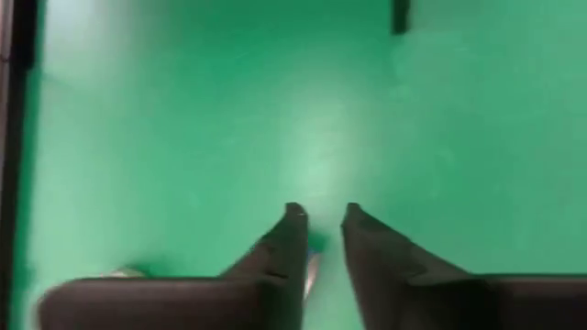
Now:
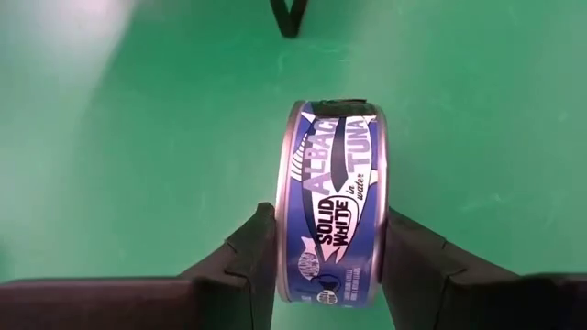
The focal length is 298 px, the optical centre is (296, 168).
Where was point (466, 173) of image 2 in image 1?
out of view
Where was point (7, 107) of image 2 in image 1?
[147, 164]
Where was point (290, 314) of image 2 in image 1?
hidden
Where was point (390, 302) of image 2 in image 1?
on the gripper
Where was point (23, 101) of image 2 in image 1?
[159, 156]
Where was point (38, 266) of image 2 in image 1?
hidden
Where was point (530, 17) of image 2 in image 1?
out of view
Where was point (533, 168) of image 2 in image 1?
out of view
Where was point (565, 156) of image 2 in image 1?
out of view
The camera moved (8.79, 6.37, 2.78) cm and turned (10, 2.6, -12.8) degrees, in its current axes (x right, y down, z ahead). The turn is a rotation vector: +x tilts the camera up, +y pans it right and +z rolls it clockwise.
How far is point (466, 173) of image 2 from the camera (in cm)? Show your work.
Same point in image 1: out of view, so can't triangulate
Depth ~ 16.1 cm
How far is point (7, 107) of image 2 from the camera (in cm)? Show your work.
Same point in image 1: (147, 164)
Lens distortion: small
Without the rotation = (147, 164) rotated by (-10, -2.6, 12.8) degrees = (128, 181)
Shift in x = 128 - 7 = 121 px
Pixels from centre = 128 - 296 = -168 px
Depth = (focal length * move right - pixels from centre * move ahead) / shift = (298 * 8.79 - (-168) * 2.78) / 121 = (2619.42 - (-467.04)) / 121 = 3086.46 / 121 = 25.5 cm
